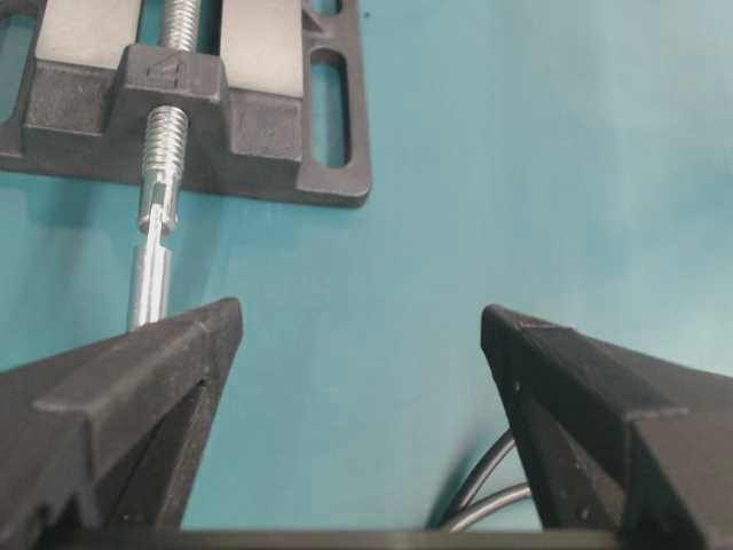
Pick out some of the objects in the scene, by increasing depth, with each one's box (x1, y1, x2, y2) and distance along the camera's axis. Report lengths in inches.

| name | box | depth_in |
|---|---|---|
| black cable | [441, 484, 531, 533] | 9.6 |
| grey metal vise | [0, 0, 371, 206] | 9.9 |
| black cable | [440, 430, 515, 527] | 10.2 |

